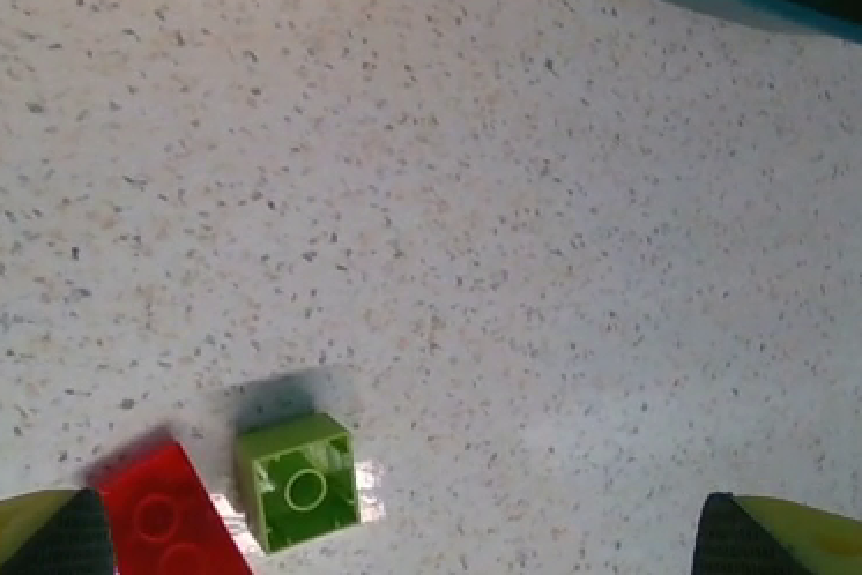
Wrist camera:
- Which side, left or right, should the arm veer to avoid clipping the green lego @ x=301, y=481?
- Right
- Swinging the camera left or right: which one points it more at the green lego @ x=301, y=481?
- Left
- If the red lego @ x=179, y=506 must leave the photo by the nearest side, which way does it travel, left or right?
- Left
